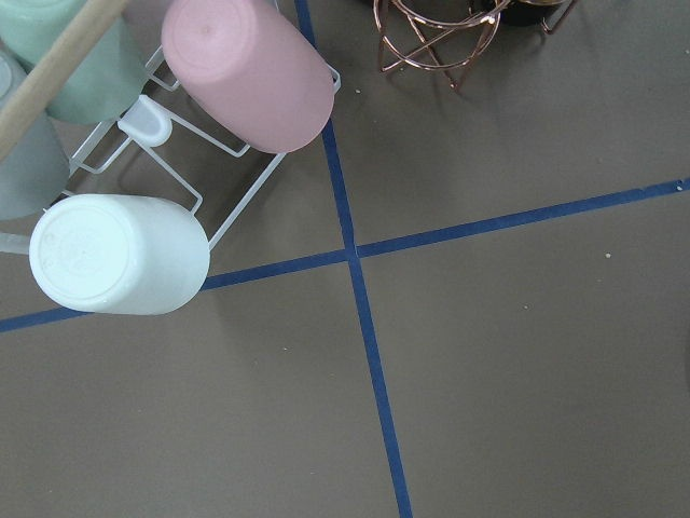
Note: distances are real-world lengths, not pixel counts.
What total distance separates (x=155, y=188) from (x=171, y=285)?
0.15 metres

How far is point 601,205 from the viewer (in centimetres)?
39.1

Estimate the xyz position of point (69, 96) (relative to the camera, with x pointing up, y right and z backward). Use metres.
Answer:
(0.097, -0.161, -0.292)

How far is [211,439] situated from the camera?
0.39 metres

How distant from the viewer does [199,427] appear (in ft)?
1.29

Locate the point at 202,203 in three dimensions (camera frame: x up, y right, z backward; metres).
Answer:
(0.046, -0.114, -0.398)

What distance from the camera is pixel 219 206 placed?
39.7cm

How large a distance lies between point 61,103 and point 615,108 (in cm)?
39.3

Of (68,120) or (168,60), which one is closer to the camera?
(168,60)

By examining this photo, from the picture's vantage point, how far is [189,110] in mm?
399

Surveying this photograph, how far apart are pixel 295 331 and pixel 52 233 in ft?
0.65

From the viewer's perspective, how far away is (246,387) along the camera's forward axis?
1.289 ft

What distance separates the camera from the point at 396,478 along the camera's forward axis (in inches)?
15.26

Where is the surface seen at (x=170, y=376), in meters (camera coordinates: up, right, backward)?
(-0.090, -0.137, -0.395)

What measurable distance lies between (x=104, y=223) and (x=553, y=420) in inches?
13.46

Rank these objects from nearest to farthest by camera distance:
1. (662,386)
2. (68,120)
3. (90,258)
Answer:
(90,258) < (68,120) < (662,386)

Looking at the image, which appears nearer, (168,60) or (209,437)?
(168,60)

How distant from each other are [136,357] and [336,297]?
0.17 m

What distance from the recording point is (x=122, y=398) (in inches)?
15.54

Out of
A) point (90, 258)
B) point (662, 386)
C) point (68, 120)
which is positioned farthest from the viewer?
point (662, 386)

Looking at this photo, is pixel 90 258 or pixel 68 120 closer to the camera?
pixel 90 258

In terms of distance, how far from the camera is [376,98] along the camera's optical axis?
0.40 meters

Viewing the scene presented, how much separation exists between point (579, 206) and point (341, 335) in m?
0.21
